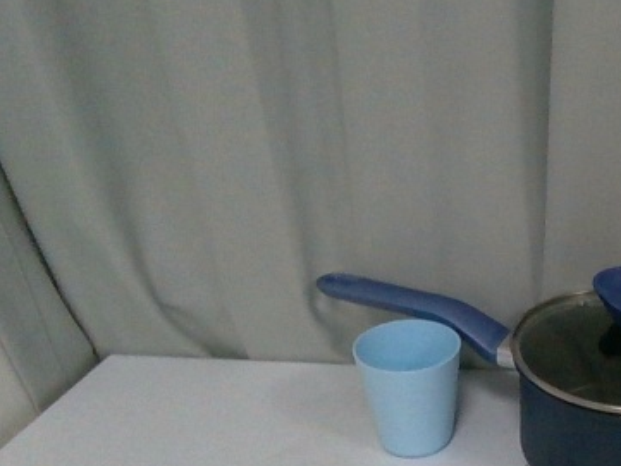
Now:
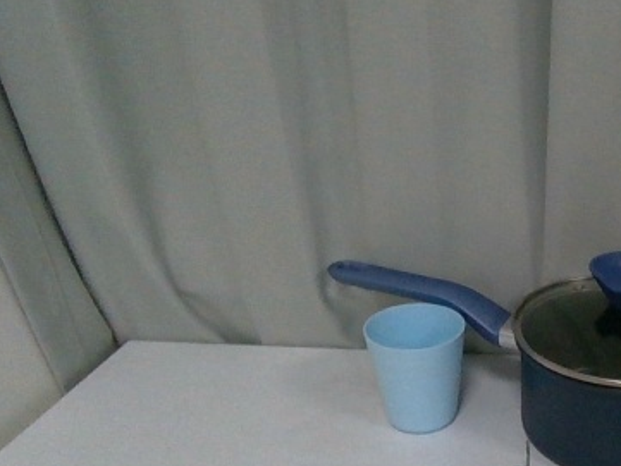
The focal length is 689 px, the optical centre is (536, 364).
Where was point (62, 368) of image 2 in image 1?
[37, 385]
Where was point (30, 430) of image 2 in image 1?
[0, 454]
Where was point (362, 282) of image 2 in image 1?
[352, 297]
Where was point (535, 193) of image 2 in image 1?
[535, 203]
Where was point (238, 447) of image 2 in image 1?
out of view
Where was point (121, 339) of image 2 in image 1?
[101, 353]
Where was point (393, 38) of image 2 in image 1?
[383, 39]
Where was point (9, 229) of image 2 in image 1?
out of view
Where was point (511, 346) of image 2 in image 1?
[510, 366]
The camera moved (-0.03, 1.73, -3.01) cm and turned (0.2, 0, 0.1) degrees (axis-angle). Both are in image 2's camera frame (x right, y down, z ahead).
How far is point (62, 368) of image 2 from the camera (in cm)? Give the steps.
Match in image 1: (37, 385)
Lens distortion: too large to triangulate
Estimated depth ≈ 59.5 cm
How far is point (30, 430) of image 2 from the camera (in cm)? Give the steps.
Match in image 1: (0, 454)
Lens distortion: too large to triangulate
Estimated depth ≈ 54.9 cm
